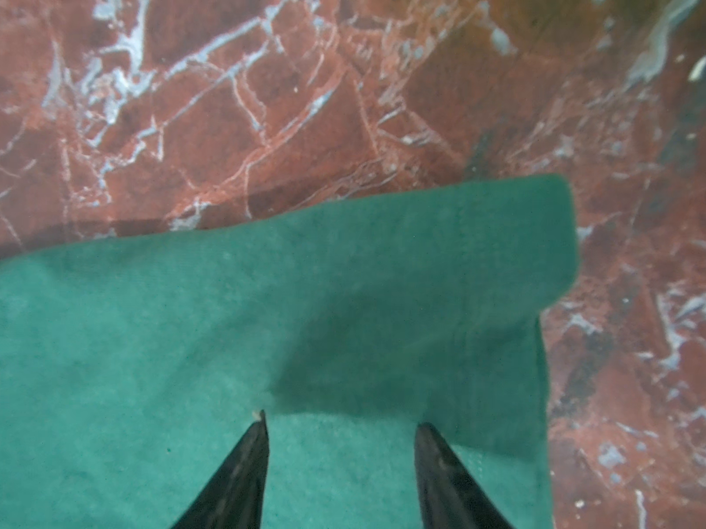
Work out how far point (558, 451) is from the camera's viewpoint.
Answer:
10.5 cm
is point (468, 482) behind point (147, 205) depth-wise
Answer:
no
Checking: how far is point (98, 195) from my camera right now?
Answer:
9.9 cm
the depth at point (103, 438)?
Answer:
11.4 cm
